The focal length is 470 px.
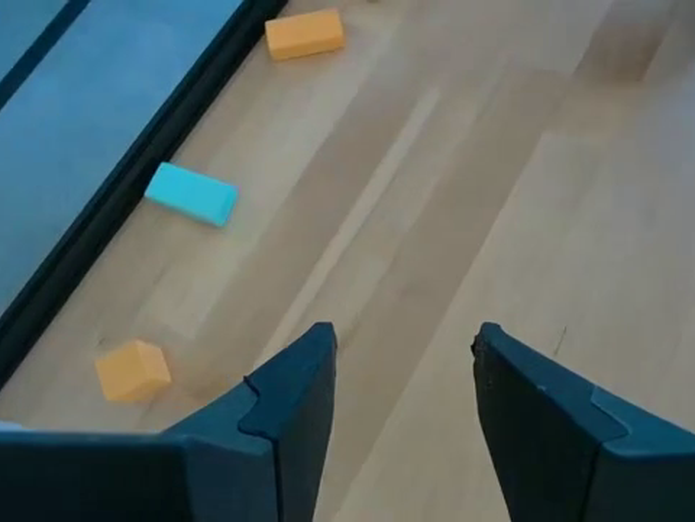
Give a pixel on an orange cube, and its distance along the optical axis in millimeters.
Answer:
(132, 370), 294 millimeters

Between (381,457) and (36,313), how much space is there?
25.8cm

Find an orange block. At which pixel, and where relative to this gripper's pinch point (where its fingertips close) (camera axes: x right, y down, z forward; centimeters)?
[304, 32], offset (-4.8, -20.5, 27.2)

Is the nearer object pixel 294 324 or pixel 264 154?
pixel 294 324

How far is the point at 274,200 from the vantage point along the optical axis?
0.35m

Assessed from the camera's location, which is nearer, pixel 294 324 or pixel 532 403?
pixel 532 403

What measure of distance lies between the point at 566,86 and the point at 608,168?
0.07 metres

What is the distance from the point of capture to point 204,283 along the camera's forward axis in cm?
33.9

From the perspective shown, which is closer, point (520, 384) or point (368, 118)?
point (520, 384)

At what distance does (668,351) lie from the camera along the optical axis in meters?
0.29

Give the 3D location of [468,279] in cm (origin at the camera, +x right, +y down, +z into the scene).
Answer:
(8.3, 1.3, 32.0)

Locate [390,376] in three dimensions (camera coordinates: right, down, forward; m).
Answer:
(0.028, 0.075, 0.306)

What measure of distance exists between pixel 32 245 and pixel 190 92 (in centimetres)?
16.7

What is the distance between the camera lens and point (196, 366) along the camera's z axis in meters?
0.32

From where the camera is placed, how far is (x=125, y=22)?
427mm

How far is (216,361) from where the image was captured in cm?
32.1

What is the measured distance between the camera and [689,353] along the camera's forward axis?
0.29m

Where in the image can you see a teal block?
(191, 193)

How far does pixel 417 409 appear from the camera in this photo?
29.8 cm

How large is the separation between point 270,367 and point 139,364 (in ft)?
0.81
